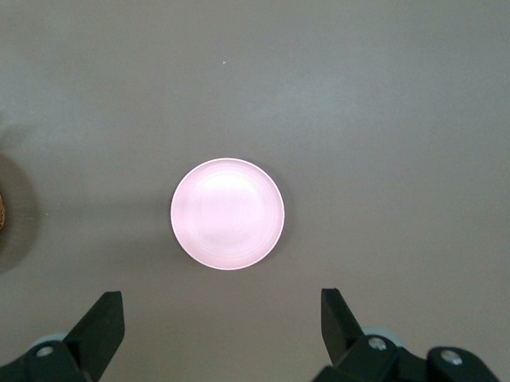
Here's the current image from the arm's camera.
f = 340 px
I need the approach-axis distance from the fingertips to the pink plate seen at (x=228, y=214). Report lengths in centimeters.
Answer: 43.1
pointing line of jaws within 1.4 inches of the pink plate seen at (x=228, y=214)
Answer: no
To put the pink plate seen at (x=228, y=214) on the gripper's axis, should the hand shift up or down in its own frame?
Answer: down
